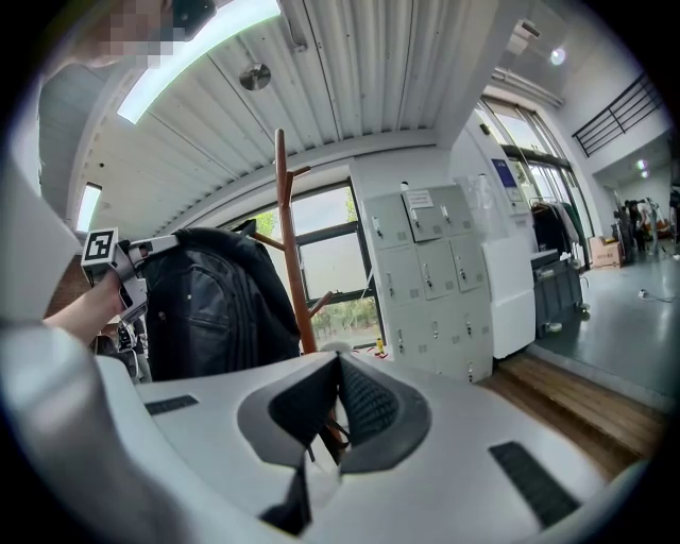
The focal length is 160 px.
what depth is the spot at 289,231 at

about 1.2 feet

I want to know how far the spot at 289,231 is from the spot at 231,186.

about 7.6 feet

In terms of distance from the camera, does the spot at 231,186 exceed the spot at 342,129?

yep

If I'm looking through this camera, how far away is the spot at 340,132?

about 5.1 feet

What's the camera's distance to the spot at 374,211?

about 4.0 feet

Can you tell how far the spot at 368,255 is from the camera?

about 6.4 feet

